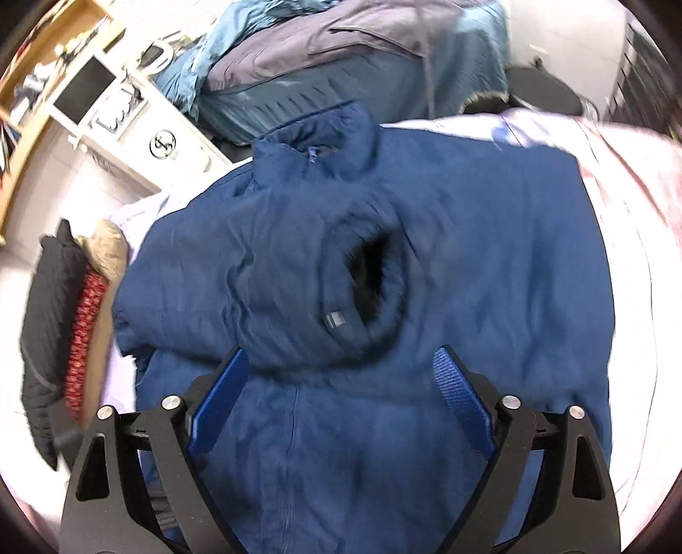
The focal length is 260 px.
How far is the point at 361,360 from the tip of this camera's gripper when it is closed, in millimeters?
67

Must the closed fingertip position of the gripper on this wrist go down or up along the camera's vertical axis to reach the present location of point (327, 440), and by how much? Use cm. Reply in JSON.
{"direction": "down", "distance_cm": 9.8}

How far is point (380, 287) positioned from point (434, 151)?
0.501 feet

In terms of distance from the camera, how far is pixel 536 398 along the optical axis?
0.12 metres

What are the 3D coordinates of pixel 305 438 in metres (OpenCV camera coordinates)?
(-0.030, 0.137, 0.192)

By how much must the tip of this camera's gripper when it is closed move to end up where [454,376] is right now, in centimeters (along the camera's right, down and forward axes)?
(4.3, 0.2, -3.9)

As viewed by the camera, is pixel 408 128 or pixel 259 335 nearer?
pixel 259 335

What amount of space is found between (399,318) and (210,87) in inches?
55.06

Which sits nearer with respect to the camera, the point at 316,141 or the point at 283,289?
the point at 283,289

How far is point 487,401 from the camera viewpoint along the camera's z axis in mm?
70

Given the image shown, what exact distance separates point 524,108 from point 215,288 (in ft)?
2.82

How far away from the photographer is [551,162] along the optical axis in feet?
0.52

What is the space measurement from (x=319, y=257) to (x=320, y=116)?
22.8 centimetres

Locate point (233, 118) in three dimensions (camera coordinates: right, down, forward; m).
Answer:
(-0.595, -0.881, 1.173)

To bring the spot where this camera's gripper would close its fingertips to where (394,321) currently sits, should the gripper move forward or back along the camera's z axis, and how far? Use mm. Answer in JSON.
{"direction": "forward", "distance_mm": 59}

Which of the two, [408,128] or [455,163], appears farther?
[408,128]

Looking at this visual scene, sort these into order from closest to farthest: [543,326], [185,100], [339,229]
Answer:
[543,326] < [339,229] < [185,100]

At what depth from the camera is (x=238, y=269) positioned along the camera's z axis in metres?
0.21

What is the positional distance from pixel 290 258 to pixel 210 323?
10.0 centimetres

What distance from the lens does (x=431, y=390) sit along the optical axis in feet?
0.56

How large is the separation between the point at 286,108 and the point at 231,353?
3.526 ft

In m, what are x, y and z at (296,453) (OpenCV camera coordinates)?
(-0.038, 0.153, 0.188)

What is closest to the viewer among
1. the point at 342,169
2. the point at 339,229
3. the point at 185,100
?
the point at 339,229

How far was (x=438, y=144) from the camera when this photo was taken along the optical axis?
0.23 metres

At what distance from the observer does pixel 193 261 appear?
0.760 ft

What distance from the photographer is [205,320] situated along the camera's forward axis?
0.718 feet

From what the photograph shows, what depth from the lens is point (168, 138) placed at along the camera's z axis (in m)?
0.88
